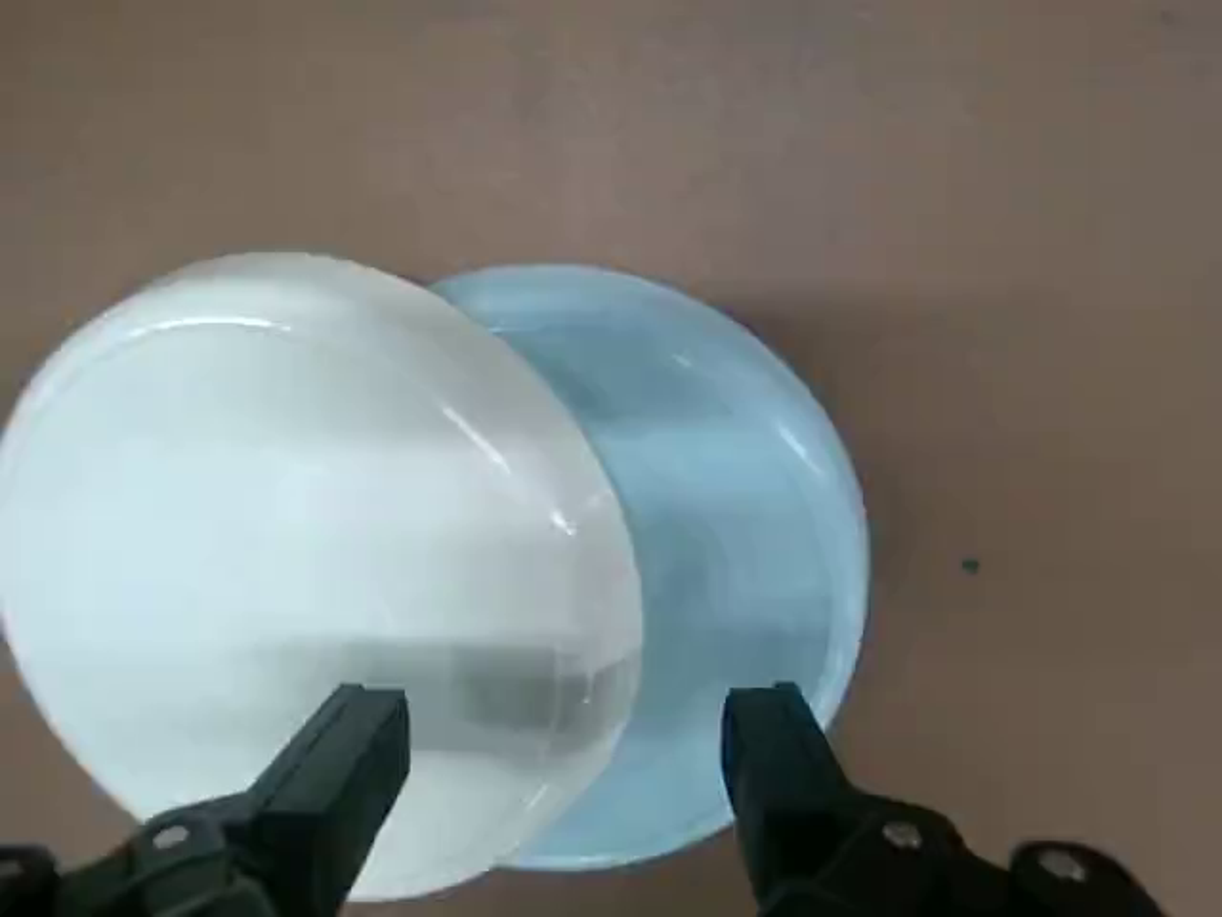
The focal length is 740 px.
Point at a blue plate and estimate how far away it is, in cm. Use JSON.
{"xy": [736, 518], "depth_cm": 18.8}
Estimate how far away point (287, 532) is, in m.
0.17
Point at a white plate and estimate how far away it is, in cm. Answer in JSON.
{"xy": [289, 554], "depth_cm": 17.0}
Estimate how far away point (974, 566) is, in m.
0.21
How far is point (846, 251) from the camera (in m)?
0.19
